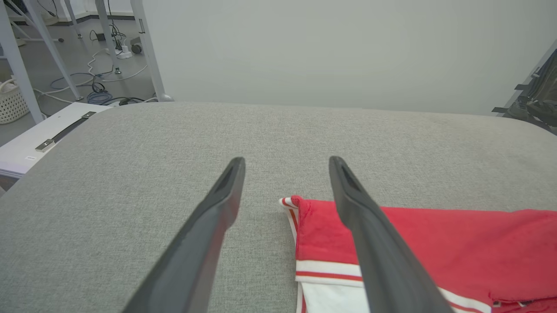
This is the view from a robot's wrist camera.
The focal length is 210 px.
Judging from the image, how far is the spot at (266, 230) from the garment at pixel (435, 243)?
17.5 centimetres
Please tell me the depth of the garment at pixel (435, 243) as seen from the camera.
21.2 centimetres
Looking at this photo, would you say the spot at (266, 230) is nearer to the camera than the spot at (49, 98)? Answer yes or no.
Yes
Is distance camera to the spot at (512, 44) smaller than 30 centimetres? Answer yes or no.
No
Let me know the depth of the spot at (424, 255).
20.3 centimetres
